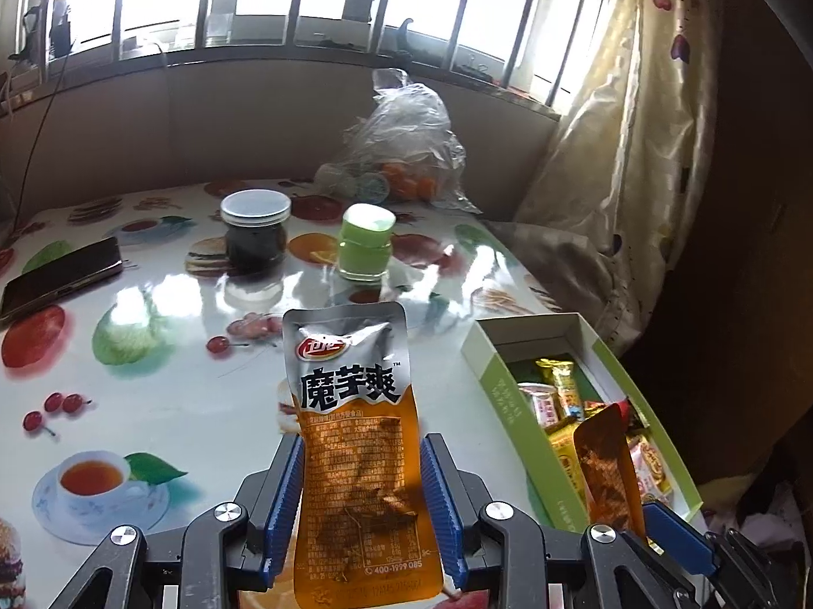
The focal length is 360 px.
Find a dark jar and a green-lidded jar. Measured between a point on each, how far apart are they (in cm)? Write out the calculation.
Dark jar: pixel (252, 215), depth ~ 30.4 cm
Green-lidded jar: pixel (366, 225), depth ~ 31.4 cm
Offset across the image ~ 10.6 cm
Depth offset = 31.4 - 30.4 = 1.0 cm
Total distance = sqrt(offset across the image**2 + depth offset**2) = sqrt(10.6**2 + 1.0**2) = 10.6 cm
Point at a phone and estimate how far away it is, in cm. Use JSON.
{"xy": [94, 262], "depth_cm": 29.8}
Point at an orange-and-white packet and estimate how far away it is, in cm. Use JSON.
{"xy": [366, 541], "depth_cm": 11.1}
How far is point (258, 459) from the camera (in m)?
0.214
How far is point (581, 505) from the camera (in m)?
0.180
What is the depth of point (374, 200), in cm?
48.7
